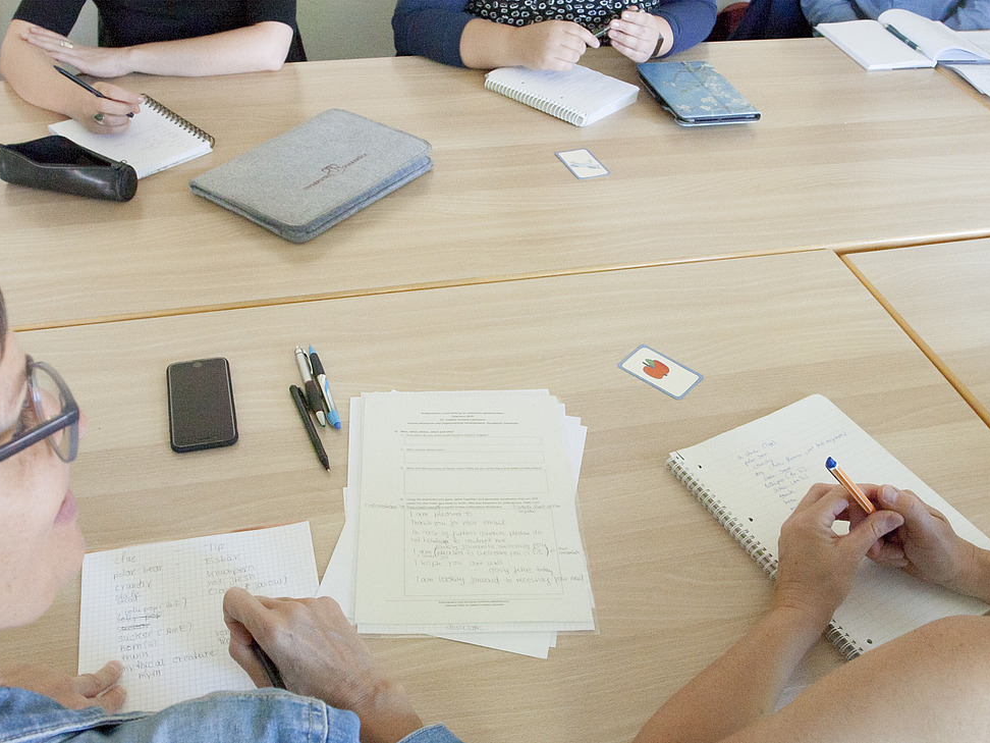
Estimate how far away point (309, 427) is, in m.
0.994
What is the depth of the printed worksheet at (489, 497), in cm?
90.5
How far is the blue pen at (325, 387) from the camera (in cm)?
102.7
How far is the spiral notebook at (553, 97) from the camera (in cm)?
165.5
